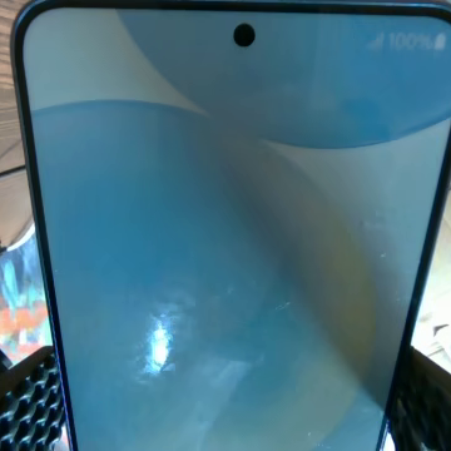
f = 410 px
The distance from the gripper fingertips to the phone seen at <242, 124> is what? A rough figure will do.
About 0.06 m
